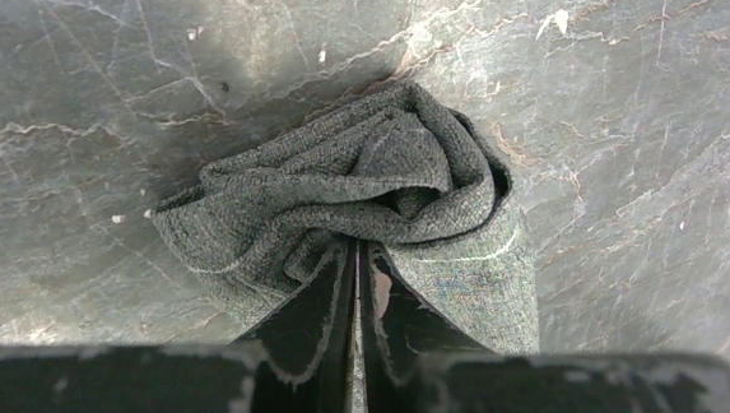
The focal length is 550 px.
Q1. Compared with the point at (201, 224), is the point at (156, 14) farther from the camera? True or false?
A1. False.

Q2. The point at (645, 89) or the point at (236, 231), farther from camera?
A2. point at (645, 89)

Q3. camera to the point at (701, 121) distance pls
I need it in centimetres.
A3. 22.3

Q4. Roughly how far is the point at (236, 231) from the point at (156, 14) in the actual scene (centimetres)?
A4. 5.4

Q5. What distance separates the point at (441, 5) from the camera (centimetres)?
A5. 13.6

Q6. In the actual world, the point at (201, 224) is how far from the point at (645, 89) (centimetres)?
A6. 15.9

